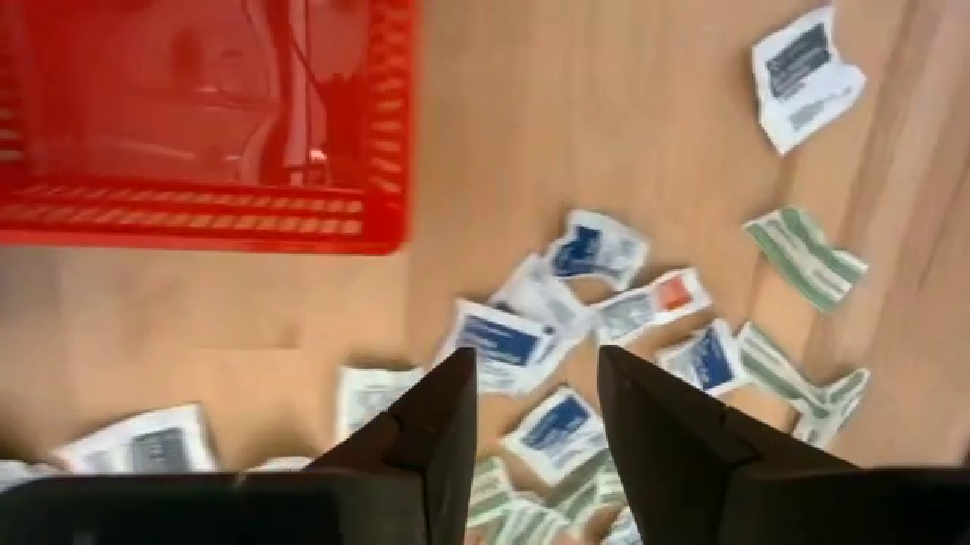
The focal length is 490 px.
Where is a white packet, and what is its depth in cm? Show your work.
Location: (810, 85)
Edges: (777, 32), (830, 121)
Size in pixels = sqrt((830 - 777)^2 + (121 - 32)^2) = 104 px
True size ≈ 5.2 cm
Depth = focal length * true size / size in pixels = 490 * 5.2 / 104 = 24.5 cm
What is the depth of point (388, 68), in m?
0.172
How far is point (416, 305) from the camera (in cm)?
23.0
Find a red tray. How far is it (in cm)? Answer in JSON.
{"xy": [206, 127], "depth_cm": 19.0}
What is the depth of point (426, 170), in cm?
21.4
